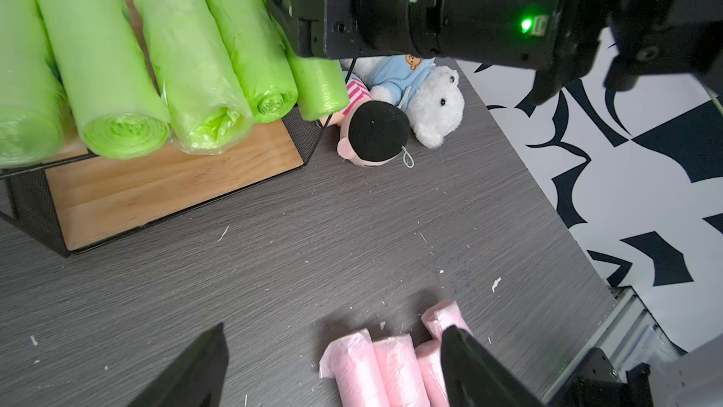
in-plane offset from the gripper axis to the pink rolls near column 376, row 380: 2.1 inches to the right and 9.0 inches down
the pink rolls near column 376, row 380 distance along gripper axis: 4.9 inches
